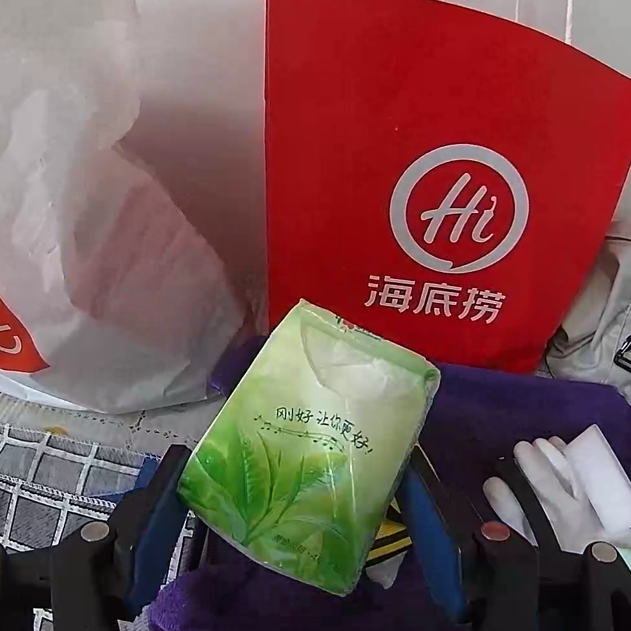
Q1. To land on the grey checked cloth at 8,484, should the purple towel at 234,607 move up or down on screen?
A1. up

Q2. The purple towel at 234,607 is the goal: which vertical direction on screen gets the green soft tissue pack at 294,473 there?
A2. down

Q3. In the frame, is the grey checked cloth at 8,484 to the right or to the left of the green soft tissue pack at 294,473?
A3. left

